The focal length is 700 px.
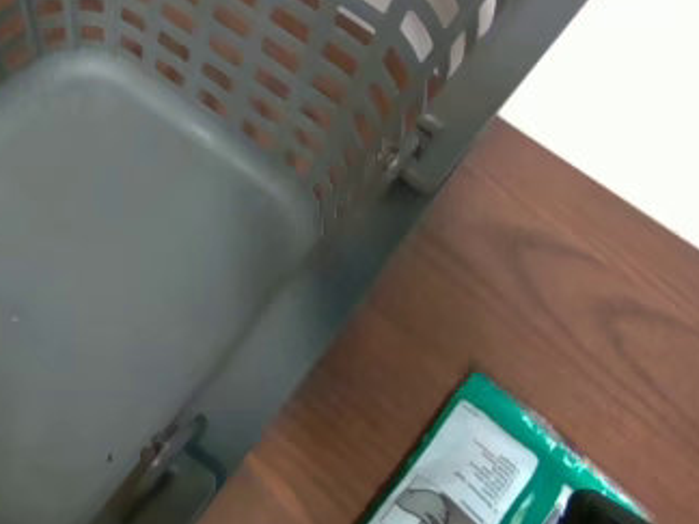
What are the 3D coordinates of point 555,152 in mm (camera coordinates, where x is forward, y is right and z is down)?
(586, 162, -88)

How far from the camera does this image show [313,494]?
41.5 centimetres

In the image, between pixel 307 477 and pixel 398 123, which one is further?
pixel 307 477

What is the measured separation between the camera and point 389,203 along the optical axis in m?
0.210

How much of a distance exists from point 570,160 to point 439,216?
133 mm

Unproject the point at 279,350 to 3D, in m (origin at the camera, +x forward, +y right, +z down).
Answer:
(0.181, -0.019, 0.023)

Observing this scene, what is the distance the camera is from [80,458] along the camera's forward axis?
385 millimetres

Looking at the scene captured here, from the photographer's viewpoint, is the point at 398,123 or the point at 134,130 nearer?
the point at 398,123

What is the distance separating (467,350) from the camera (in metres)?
0.485

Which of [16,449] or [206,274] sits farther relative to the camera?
[206,274]

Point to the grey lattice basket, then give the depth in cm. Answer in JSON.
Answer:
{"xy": [48, 214], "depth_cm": 43.7}

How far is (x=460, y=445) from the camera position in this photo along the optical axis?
441 millimetres

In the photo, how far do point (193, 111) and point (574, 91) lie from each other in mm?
279

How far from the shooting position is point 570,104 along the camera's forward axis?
1.801ft

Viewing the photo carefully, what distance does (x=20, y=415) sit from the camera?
38.5cm

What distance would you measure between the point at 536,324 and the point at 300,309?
353 mm

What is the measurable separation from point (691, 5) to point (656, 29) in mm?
25

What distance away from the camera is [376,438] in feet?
1.448
